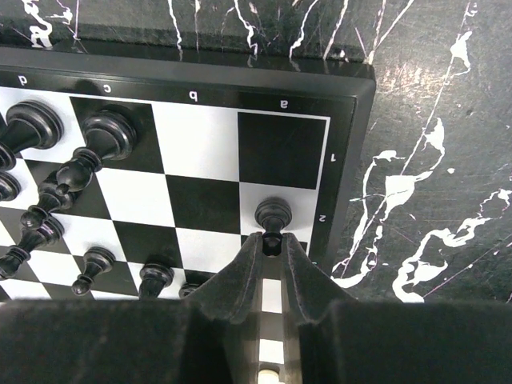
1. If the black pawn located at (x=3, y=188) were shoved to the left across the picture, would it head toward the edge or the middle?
the edge
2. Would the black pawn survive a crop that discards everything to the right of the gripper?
yes
